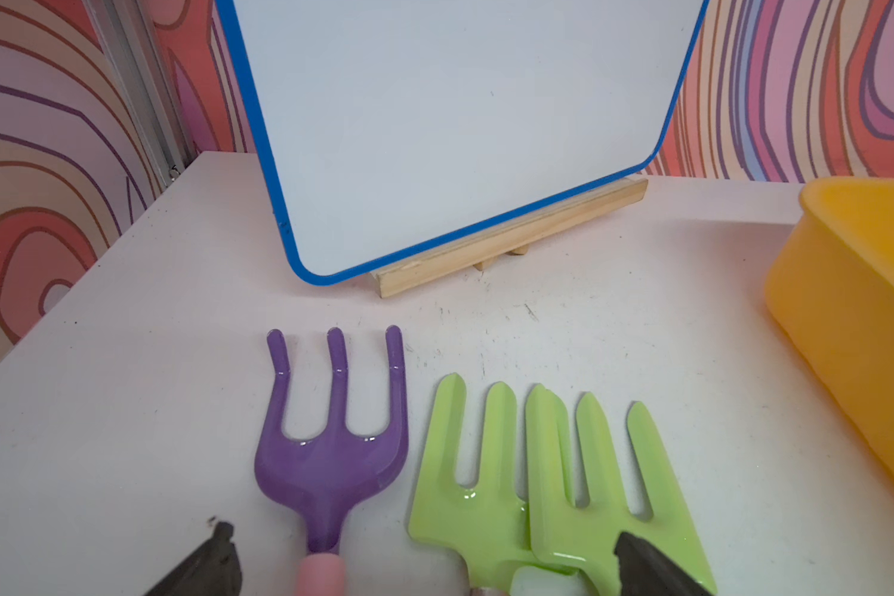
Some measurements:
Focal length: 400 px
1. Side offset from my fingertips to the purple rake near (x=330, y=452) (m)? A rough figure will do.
Probably 0.04 metres to the left.
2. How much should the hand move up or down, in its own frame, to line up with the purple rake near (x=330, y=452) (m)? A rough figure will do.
Shift 0.04 metres down.
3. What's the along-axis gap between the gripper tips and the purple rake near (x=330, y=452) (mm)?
Around 80 millimetres forward.
